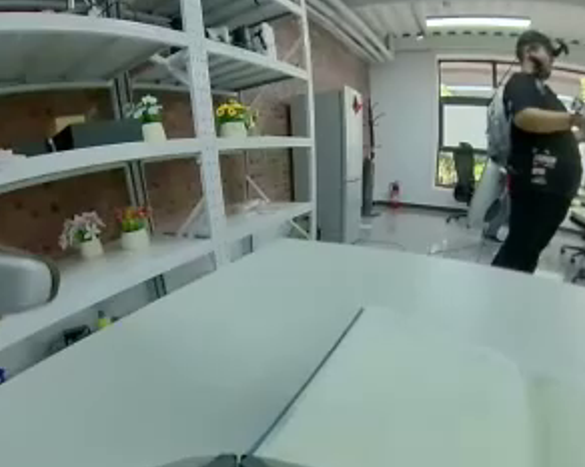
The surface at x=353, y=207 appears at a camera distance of 311.6 cm.
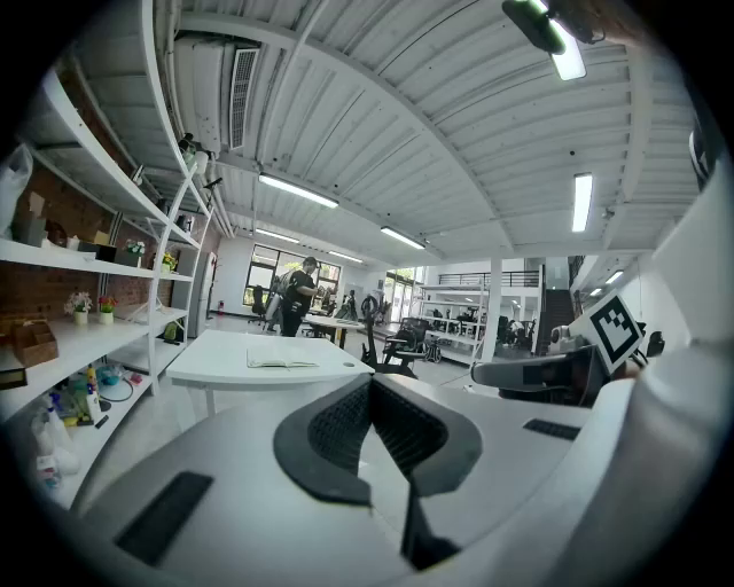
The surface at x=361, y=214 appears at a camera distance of 309.7 cm.
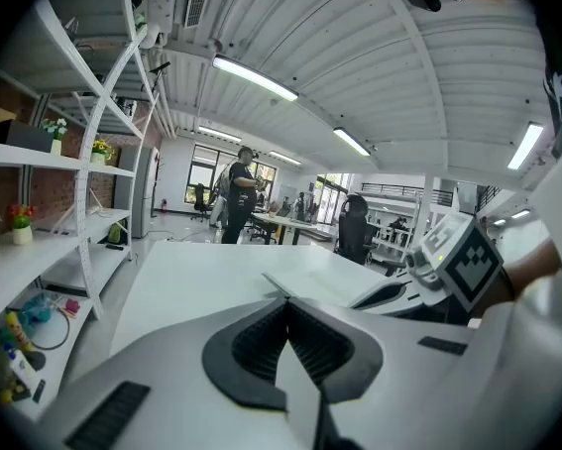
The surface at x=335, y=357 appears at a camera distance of 6.6 cm.
